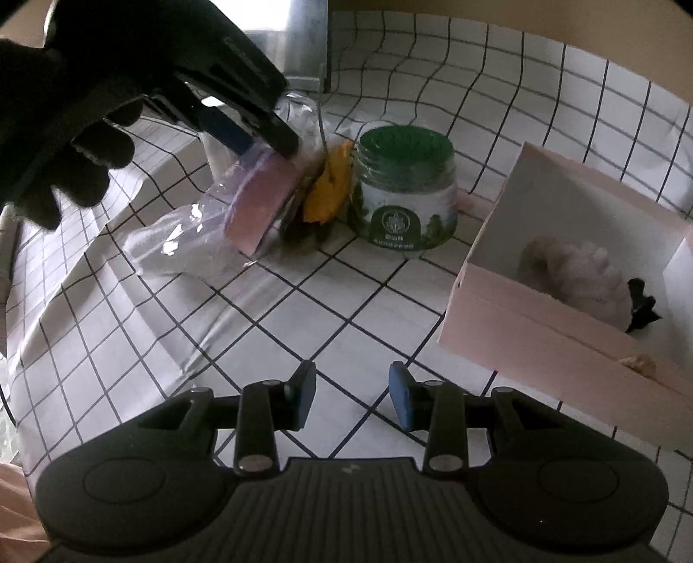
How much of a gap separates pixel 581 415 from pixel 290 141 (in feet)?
0.72

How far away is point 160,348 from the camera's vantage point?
0.18m

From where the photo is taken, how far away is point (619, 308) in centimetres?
13.0

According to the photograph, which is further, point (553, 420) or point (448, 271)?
point (448, 271)

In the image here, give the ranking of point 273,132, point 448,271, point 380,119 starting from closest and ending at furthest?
point 273,132
point 448,271
point 380,119

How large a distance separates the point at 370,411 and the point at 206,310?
12.3cm

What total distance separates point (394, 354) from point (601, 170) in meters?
0.27

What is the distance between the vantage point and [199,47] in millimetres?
90

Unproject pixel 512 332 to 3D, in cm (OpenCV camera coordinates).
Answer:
(7.7, 1.7, 13.6)

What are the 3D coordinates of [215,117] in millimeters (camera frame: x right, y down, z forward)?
(-85, -116, 174)

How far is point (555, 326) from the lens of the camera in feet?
0.40

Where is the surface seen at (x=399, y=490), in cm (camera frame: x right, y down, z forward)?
(0.9, 3.4, 4.9)

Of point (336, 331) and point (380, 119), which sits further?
point (380, 119)

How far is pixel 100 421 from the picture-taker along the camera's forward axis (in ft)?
0.49

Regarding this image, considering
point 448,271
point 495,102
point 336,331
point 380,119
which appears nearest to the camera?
point 336,331

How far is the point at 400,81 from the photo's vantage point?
0.30 m

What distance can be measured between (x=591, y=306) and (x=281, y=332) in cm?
17.4

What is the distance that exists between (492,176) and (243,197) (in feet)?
0.75

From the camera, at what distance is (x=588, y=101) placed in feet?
0.66

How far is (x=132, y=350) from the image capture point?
0.603 feet

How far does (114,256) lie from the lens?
25.5cm

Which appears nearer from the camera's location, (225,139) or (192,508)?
(192,508)

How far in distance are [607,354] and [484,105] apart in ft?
0.88
